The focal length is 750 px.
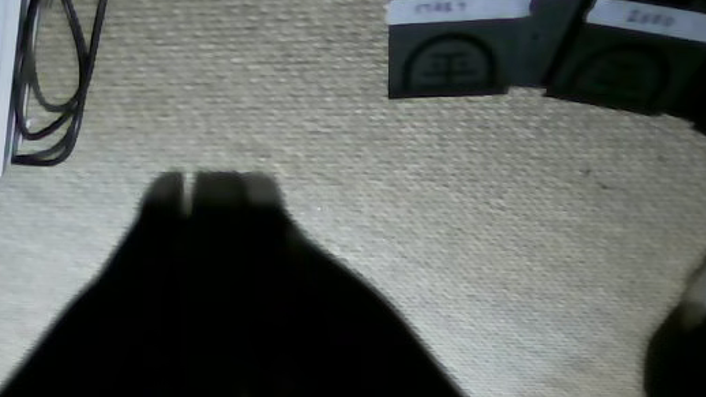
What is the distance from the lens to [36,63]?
0.618 m

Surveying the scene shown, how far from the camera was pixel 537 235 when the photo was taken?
74.2 cm

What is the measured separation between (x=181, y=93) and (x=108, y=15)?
8.8 cm

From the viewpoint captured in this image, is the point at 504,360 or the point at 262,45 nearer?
the point at 262,45

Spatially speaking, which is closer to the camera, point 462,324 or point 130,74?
point 130,74

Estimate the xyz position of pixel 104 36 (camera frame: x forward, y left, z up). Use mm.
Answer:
(611, 207, 135)

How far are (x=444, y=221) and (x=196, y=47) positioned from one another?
28.1cm

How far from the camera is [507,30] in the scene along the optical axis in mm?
584

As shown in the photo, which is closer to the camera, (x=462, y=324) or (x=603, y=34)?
(x=603, y=34)

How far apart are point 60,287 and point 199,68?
311 millimetres

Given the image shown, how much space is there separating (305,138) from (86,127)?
20.0cm

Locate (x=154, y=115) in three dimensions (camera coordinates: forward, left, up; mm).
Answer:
(655, 177, 74)

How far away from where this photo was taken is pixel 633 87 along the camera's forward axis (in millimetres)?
619

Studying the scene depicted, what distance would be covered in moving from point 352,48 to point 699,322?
436mm

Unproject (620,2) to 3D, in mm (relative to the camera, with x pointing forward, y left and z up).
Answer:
(572, -181, 134)

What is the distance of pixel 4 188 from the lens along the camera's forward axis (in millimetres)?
698

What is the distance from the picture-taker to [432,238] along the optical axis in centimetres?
74.1

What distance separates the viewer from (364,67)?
0.635 meters

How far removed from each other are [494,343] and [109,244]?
42.1 cm

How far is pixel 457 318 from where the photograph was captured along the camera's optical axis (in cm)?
80.3

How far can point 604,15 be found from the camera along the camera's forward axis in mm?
580
